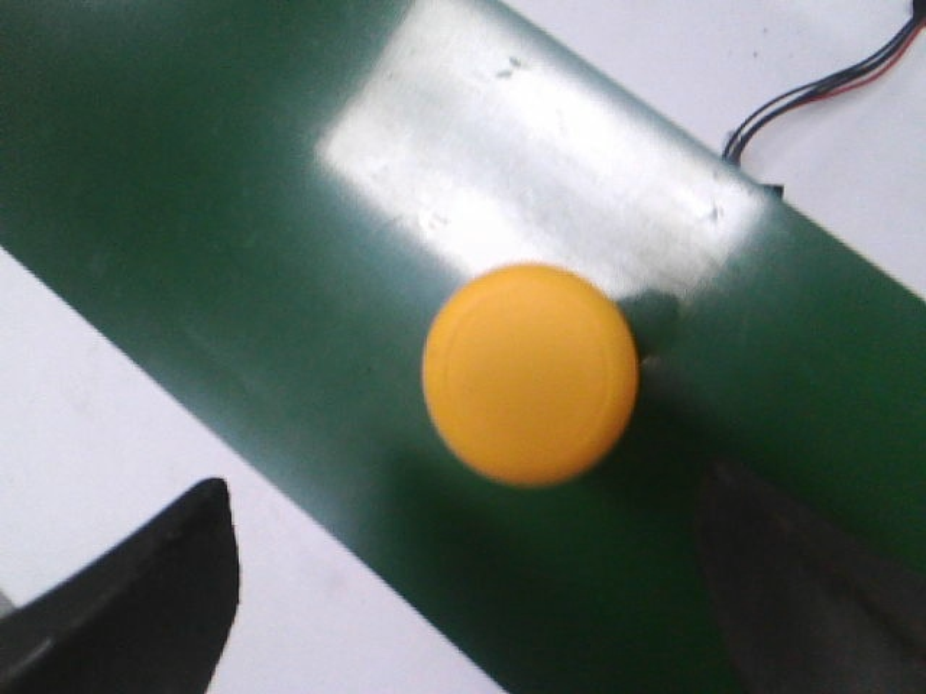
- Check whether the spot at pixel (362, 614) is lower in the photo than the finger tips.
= yes
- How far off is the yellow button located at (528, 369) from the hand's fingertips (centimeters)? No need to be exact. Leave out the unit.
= 3
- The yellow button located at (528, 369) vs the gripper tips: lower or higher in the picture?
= higher
